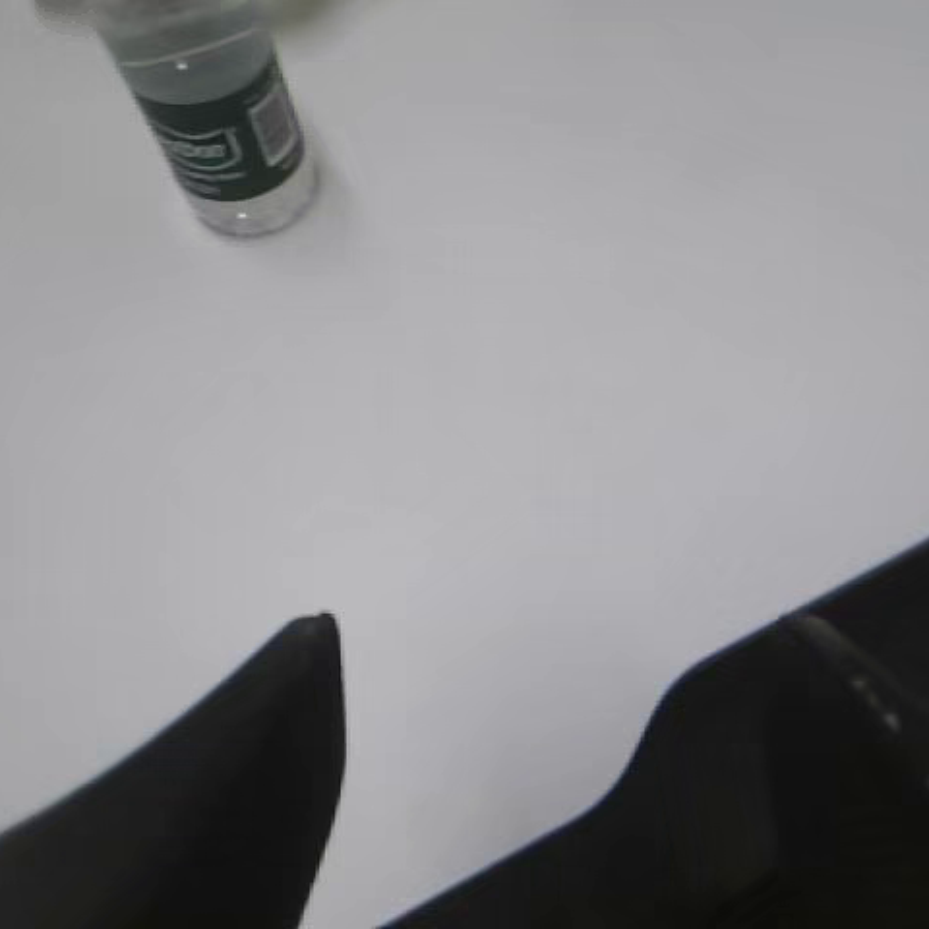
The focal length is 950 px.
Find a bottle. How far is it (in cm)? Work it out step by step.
Location: (196, 59)
Opposite edges: (153, 131), (278, 65)
Size in the image = √((278 - 153)² + (131 - 65)²) = 141 px
Real size ≈ 5.5 cm
Distance = focal length · real size / size in the image = 950 · 5.5 / 141 = 37.1 cm
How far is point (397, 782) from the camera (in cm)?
30.8
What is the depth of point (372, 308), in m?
0.403
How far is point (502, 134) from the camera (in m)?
0.452
